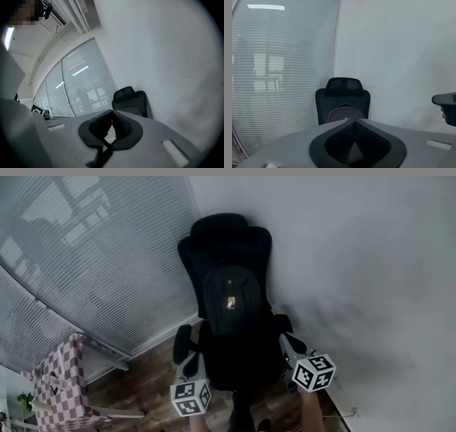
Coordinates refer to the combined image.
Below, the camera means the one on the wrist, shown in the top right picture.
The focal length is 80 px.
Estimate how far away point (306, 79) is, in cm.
66.9
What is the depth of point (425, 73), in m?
0.45
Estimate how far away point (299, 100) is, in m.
0.65
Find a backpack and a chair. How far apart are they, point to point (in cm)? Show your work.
Backpack: pixel (345, 112), depth ≈ 64.1 cm
Chair: pixel (342, 98), depth ≈ 75.1 cm
Offset in the image plane ≈ 9.8 cm
Depth offset = 75.1 − 64.1 = 11.0 cm
Straight-line distance = √(offset in the image plane² + depth offset²) = √(9.8² + 11.0²) = 14.7 cm
